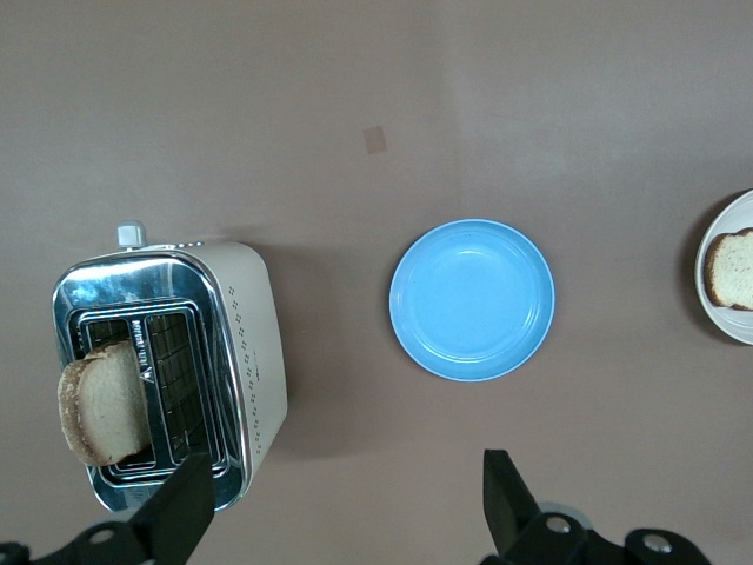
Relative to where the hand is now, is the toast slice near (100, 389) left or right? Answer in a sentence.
The side of the gripper that the toast slice near (100, 389) is on is the left.
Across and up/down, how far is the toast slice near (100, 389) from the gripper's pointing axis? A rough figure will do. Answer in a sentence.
The alignment correction needed for the toast slice near (100, 389) in gripper coordinates is 22cm to the left and 4cm down.
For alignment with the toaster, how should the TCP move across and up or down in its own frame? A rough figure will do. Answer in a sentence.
The planar move that aligns the end effector with the toaster is 15cm to the left and 3cm up.
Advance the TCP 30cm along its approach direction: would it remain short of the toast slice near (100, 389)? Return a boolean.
false
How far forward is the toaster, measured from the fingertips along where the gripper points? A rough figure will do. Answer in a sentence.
The approach-axis offset between the TCP and the toaster is 23cm.
